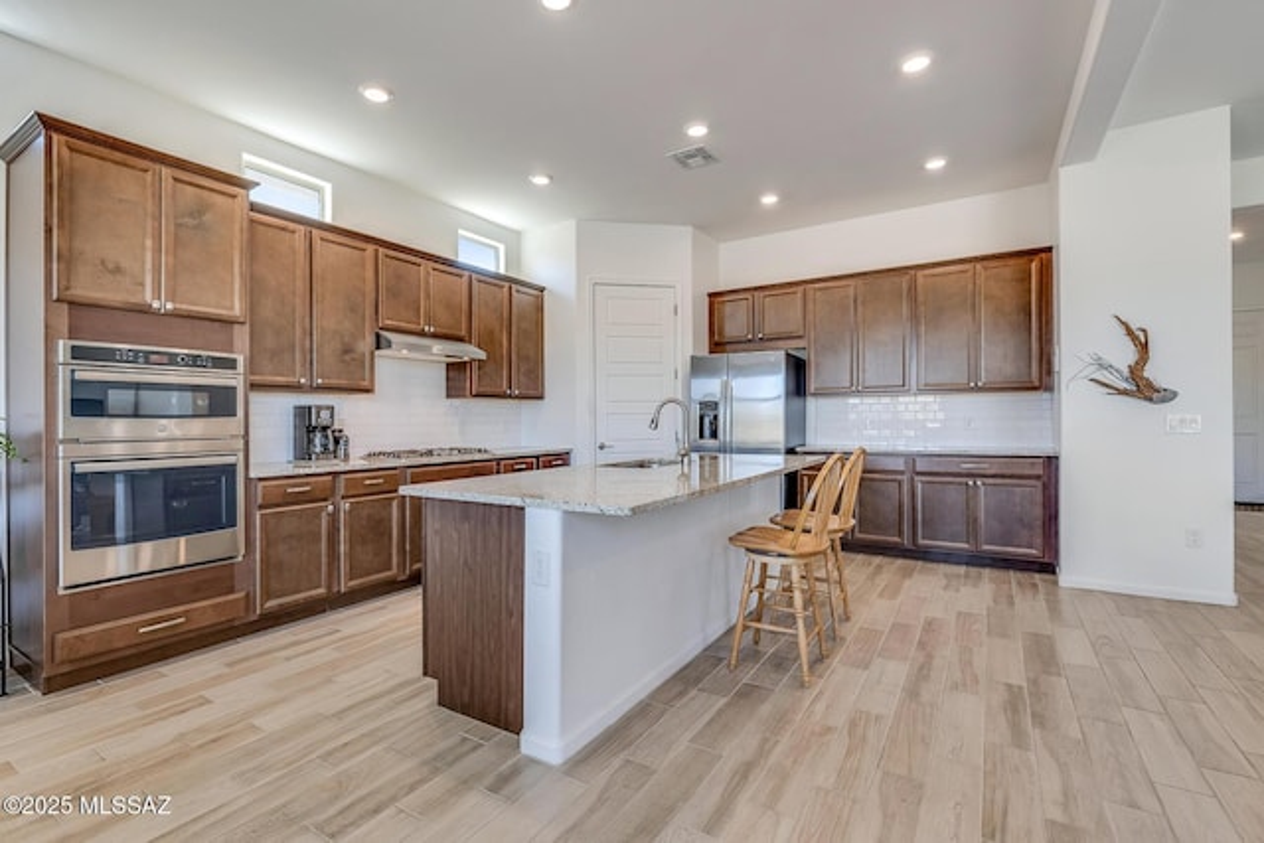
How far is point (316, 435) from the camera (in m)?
3.934
